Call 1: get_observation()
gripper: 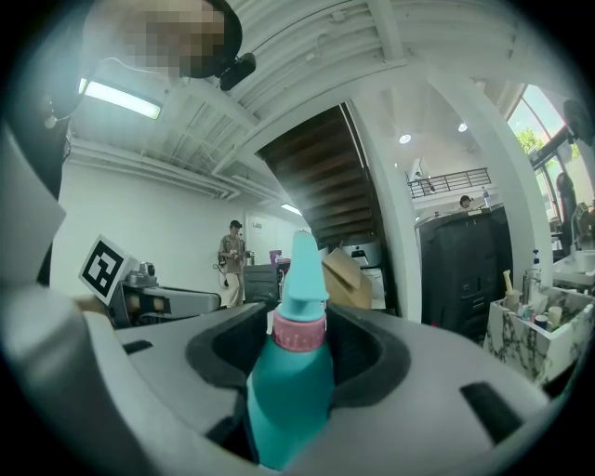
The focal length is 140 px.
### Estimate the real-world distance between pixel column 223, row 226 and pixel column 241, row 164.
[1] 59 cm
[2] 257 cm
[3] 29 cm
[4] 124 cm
4

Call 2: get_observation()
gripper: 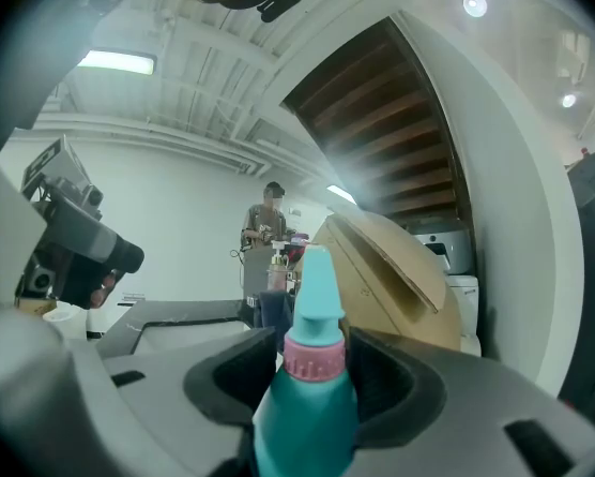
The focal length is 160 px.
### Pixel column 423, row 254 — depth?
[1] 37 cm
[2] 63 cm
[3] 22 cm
1

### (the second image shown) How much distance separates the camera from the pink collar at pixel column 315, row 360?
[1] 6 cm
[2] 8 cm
1

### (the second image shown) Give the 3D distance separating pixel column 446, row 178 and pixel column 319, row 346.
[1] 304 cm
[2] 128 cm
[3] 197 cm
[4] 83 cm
3

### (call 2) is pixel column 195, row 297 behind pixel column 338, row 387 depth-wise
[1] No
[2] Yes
2

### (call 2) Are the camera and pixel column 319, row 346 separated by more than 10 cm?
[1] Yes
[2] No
2

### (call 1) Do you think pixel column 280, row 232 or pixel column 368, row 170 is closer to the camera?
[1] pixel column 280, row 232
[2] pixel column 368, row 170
2

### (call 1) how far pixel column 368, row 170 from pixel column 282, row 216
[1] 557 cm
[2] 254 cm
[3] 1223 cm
2

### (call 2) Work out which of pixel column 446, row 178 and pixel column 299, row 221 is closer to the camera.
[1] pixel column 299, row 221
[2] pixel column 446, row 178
2

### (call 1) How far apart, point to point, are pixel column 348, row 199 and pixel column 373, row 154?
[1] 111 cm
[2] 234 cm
1

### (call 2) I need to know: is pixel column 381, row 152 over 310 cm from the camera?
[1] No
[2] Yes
1

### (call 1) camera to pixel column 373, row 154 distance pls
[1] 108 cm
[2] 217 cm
1

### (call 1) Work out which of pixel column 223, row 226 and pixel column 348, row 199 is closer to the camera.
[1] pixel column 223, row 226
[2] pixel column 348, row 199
2

